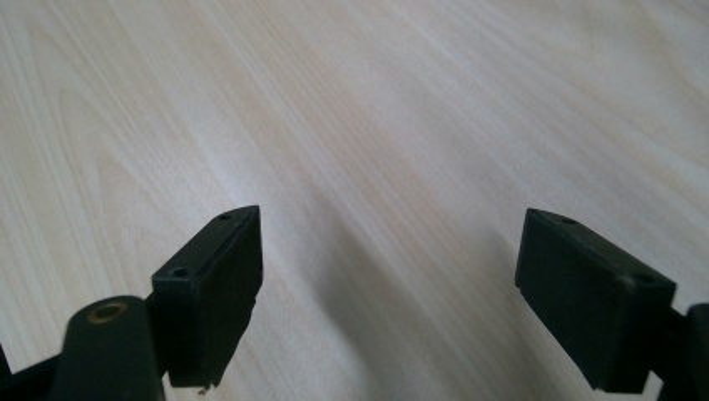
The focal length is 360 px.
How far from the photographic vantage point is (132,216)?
0.459 feet

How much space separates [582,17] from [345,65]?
0.08 m

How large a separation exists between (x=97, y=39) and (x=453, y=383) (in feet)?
0.66

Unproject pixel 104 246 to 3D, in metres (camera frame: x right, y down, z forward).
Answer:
(-0.096, 0.017, 0.140)

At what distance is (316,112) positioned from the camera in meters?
0.13

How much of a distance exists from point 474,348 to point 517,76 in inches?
3.57

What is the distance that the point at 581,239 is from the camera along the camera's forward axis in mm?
73

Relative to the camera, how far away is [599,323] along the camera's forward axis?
0.221 feet

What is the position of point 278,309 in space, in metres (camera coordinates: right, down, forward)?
(-0.025, 0.037, 0.123)

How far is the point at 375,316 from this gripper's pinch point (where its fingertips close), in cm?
2.9

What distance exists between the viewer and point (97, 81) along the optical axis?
156 millimetres

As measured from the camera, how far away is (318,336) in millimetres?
119

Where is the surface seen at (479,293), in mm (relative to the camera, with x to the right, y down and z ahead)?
(39, 28, 112)

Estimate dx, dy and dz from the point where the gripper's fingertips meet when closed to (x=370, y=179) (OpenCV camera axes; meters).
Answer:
(-0.003, -0.016, 0.014)

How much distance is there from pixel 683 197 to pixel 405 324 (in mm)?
91

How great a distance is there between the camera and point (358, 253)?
0.399ft

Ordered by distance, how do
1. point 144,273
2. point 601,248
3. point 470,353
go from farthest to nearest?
point 144,273, point 470,353, point 601,248

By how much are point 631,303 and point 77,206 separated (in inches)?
7.09

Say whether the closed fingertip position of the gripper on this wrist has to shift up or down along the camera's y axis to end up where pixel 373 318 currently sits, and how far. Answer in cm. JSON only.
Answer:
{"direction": "down", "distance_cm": 2.9}

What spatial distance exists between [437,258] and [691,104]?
91mm

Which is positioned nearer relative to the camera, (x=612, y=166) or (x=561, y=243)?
(x=561, y=243)

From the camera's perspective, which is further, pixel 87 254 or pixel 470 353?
pixel 87 254

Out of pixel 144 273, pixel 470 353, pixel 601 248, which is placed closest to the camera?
pixel 601 248

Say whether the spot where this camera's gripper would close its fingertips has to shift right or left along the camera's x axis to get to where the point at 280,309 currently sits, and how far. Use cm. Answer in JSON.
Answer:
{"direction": "left", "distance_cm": 3.4}

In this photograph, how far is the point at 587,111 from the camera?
0.383 ft

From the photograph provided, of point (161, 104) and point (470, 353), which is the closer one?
point (470, 353)

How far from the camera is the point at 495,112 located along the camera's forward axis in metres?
0.12
